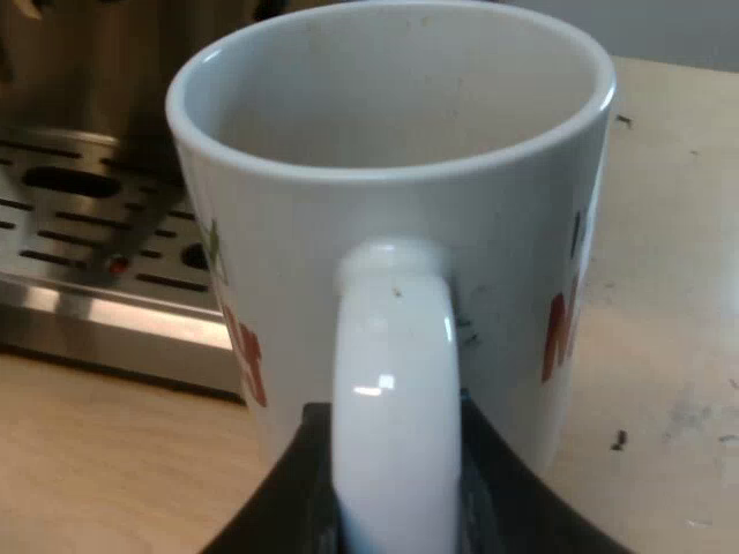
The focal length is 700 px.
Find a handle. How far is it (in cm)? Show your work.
Position in the image: (393, 392)
Edges: (333, 397), (460, 397)
Apparent span = 460 - 333 = 127 px
True span ≈ 1.7 cm
Distance from the camera = focal length * true span / apparent span = 700 * 1.7 / 127 = 9.4 cm
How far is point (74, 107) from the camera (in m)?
0.406
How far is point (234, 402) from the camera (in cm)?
36.5
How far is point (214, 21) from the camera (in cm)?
34.7
